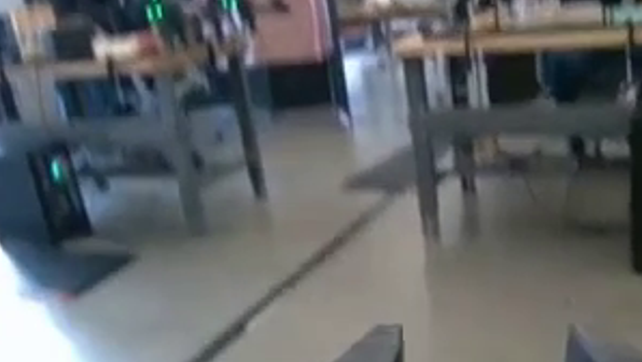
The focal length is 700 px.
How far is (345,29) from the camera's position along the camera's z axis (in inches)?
198.00

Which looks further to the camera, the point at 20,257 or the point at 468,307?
the point at 20,257

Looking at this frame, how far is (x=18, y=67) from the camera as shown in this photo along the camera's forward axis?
373.9cm

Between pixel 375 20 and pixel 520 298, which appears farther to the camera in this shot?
pixel 375 20

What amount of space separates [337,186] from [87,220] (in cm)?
132.4

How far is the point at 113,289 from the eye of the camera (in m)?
3.082

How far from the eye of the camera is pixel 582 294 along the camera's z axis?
7.441 ft

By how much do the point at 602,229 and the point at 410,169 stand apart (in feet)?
4.707

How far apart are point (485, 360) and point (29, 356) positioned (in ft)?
5.354

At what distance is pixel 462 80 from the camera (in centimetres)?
284.0

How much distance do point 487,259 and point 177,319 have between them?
1.195m

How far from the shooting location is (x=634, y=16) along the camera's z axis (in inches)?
94.07

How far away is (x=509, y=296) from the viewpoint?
7.706 feet

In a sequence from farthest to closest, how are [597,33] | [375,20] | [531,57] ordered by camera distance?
[375,20] > [531,57] > [597,33]

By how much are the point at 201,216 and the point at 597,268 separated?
1.998 m

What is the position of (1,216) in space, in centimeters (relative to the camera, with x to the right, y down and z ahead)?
(-163.3, 19.8, 393.4)

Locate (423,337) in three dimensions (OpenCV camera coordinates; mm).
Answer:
(330, 500, 2201)

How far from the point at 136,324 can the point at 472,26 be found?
5.520 feet

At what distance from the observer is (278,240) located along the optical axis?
329.7 centimetres

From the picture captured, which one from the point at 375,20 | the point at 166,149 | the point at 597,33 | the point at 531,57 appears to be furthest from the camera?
the point at 375,20

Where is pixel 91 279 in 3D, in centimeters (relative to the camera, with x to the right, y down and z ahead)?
(-98.7, 43.8, 323.9)

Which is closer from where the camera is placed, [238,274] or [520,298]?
[520,298]

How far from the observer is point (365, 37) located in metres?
5.334
